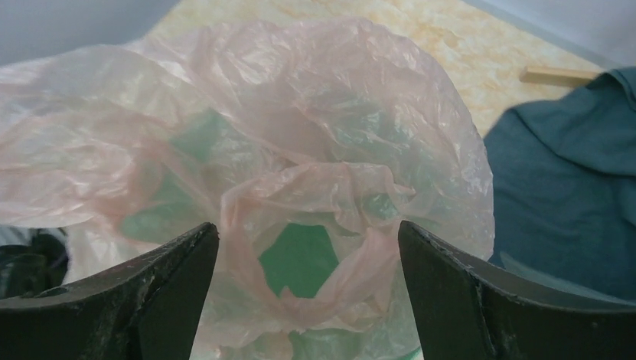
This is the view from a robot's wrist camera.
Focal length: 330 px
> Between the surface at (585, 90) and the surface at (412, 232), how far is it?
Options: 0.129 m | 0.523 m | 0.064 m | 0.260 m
0.523 m
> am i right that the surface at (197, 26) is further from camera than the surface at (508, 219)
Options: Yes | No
Yes
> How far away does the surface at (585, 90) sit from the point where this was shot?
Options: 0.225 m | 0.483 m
0.483 m
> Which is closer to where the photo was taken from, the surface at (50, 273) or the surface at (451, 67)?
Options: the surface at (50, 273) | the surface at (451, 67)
the surface at (50, 273)
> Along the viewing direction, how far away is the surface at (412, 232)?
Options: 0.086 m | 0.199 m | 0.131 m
0.131 m
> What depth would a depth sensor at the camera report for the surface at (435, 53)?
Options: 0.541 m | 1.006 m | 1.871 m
0.541 m
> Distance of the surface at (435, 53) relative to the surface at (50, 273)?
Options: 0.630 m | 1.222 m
0.630 m
